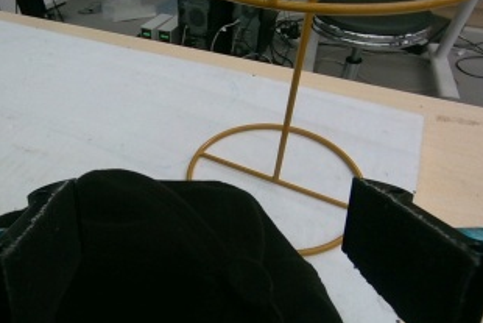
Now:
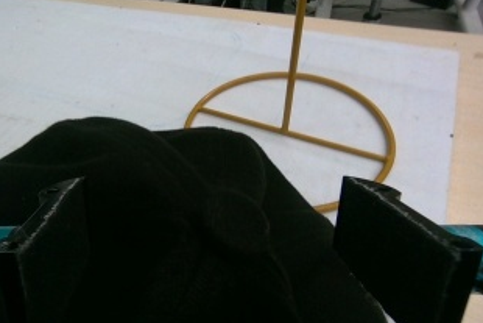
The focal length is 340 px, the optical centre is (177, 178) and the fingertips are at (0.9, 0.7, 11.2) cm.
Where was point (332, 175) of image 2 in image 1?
[314, 222]
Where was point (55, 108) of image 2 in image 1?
[69, 143]
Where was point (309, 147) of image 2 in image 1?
[295, 195]
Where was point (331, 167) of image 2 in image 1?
[313, 215]
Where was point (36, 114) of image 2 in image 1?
[51, 148]
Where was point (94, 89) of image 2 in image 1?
[105, 128]
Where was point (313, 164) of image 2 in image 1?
[299, 211]
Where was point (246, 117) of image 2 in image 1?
[242, 165]
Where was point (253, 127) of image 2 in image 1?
[247, 174]
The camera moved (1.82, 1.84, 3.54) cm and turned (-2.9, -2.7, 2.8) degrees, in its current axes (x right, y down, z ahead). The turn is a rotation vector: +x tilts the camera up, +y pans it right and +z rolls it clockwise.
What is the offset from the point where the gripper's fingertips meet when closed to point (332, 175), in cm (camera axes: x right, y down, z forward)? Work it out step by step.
In image 1: (314, 222)
Lens distortion: small
With the camera's turn undone = (314, 222) rotated by (2.9, 2.7, -2.8) degrees = (334, 198)
Disparity in y = 198 - 175 = 23 px
Pixels from centre = 198 - 178 = 20 px
Depth = (focal length * move down - pixels from centre * move ahead) / disparity = (340 * 1.84 - 20 * 3.54) / 23 = (625.6 - 70.8) / 23 = 554.8 / 23 = 24.1 cm
Right of the camera = (x - centre x) * depth / focal length = (332 - 177) * 24.1 / 340 = 11.0 cm
Down from the camera = (y - centre y) * depth / focal length = (175 - 178) * 24.1 / 340 = -0.2 cm
Offset = (right, down, depth) - fingertips = (11.0, -0.2, 24.1) - (0.9, 0.7, 11.2) = (10.1, -0.9, 12.9) cm
Would the fingertips close on that exact spot? no
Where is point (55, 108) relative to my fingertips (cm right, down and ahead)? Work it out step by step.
In image 1: (69, 143)
Lens distortion: small
With the camera's turn undone = (69, 143) rotated by (2.9, 2.7, -2.8) degrees = (84, 131)
Disparity in x = 84 - 55 = 29 px
Pixels from centre = 84 - 177 = -93 px
Depth = (focal length * move right - pixels from centre * move ahead) / disparity = (340 * 1.82 - (-93) * 3.54) / 29 = (618.8 - (-329.22)) / 29 = 948.02 / 29 = 32.7 cm
Right of the camera = (x - centre x) * depth / focal length = (55 - 177) * 32.7 / 340 = -11.7 cm
Down from the camera = (y - centre y) * depth / focal length = (108 - 178) * 32.7 / 340 = -6.7 cm
Offset = (right, down, depth) - fingertips = (-11.7, -6.7, 32.7) - (0.9, 0.7, 11.2) = (-12.6, -7.4, 21.5) cm
Would the fingertips close on that exact spot? no
